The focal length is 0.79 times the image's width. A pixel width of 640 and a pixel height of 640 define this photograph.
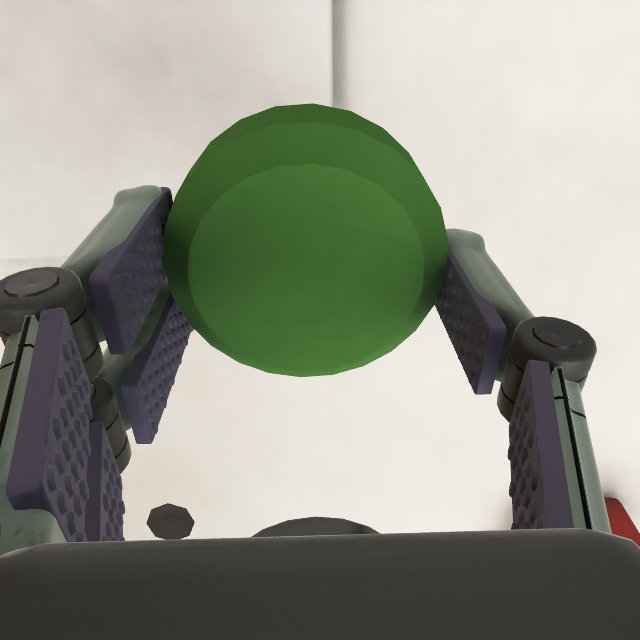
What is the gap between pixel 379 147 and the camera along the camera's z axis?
0.110 meters

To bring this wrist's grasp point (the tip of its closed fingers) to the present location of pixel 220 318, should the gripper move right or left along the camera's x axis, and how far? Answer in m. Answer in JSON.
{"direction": "left", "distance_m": 0.021}

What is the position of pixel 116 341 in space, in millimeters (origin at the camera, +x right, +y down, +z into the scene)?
(-40, 4, 100)

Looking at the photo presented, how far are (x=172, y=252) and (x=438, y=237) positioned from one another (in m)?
0.063

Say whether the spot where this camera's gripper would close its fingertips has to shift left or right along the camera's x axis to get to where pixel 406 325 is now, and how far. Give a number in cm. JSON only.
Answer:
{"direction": "right", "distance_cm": 2.5}

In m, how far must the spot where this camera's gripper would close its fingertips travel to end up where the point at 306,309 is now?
0.008

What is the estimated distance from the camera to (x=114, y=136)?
223 mm

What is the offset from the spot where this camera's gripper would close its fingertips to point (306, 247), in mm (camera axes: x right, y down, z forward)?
(0, -8, -16)

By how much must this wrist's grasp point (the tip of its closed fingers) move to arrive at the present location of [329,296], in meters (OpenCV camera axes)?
(0.006, 0.002, -0.008)

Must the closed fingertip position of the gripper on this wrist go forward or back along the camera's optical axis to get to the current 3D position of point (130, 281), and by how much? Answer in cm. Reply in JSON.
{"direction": "back", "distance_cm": 3.0}

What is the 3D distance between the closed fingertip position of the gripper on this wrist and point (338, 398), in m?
0.209

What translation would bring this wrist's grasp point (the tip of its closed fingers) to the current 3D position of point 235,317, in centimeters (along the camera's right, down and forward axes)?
(-1.8, 0.8, -0.5)

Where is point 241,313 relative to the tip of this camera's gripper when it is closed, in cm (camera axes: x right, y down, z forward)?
(-1.6, 0.7, -0.6)

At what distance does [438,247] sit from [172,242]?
6.3 cm

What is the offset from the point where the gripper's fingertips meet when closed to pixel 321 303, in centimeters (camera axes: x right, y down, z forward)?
(0.4, 0.4, -0.7)

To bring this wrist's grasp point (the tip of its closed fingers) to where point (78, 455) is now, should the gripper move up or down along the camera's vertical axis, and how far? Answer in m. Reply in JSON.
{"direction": "down", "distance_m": 0.028}

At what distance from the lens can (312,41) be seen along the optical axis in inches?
8.07

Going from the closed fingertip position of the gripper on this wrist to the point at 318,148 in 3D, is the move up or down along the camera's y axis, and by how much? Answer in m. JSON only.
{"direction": "up", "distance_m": 0.028}

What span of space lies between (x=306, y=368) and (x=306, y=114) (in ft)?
0.207

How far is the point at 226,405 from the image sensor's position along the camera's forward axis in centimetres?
33.2
